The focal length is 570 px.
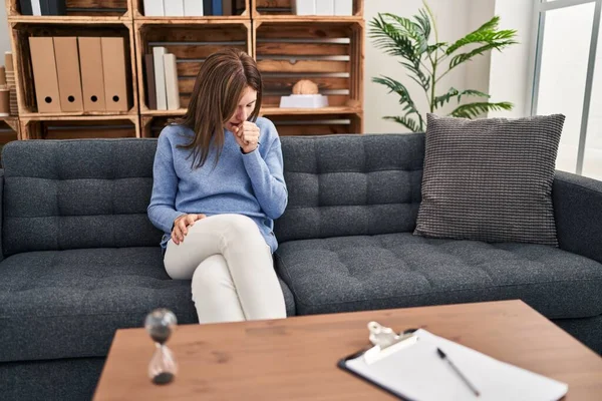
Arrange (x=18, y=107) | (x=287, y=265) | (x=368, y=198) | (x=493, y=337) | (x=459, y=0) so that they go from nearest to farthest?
1. (x=493, y=337)
2. (x=287, y=265)
3. (x=368, y=198)
4. (x=18, y=107)
5. (x=459, y=0)

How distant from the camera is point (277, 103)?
3.25m

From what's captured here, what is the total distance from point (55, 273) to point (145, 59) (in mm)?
1500

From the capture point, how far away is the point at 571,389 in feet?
2.95

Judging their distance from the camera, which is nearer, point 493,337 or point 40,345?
point 493,337

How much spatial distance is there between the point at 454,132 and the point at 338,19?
116 centimetres

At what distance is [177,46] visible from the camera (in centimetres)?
312

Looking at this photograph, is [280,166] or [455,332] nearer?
[455,332]

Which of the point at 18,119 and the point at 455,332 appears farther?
the point at 18,119

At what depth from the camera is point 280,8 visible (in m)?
3.13

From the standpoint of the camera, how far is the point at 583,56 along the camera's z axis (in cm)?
279

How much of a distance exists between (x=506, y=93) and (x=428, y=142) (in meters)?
1.38

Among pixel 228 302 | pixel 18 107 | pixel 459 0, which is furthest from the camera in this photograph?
pixel 459 0

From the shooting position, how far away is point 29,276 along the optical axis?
165 cm

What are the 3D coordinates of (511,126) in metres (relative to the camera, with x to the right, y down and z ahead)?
(0.73, -0.26, 1.98)

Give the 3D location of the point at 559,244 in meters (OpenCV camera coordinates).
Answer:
(0.86, 0.15, 1.90)

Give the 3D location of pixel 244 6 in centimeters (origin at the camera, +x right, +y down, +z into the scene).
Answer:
(-30, -102, 298)

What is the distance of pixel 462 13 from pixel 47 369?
292cm

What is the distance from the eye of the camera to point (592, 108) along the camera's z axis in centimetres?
271

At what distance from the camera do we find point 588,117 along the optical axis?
2.74 meters

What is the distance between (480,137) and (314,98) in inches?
48.9

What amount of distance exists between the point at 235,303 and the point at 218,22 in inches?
73.2

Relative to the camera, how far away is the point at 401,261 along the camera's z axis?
1769 mm
